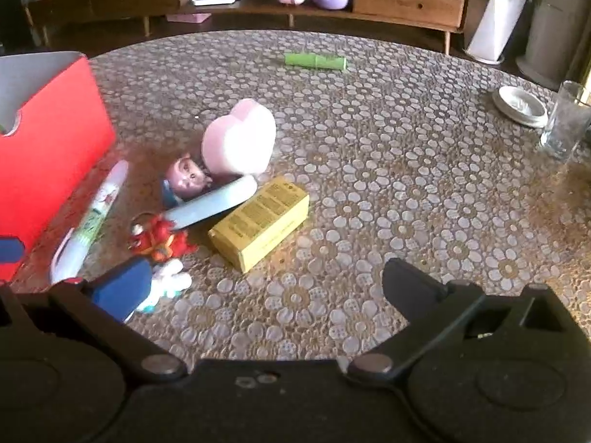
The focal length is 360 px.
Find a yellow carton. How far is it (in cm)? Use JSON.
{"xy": [277, 209], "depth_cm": 25.6}
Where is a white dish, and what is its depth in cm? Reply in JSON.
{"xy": [514, 102], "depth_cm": 38.3}
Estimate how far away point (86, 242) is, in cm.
26.2
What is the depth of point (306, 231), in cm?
27.8
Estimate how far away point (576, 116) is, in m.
0.278
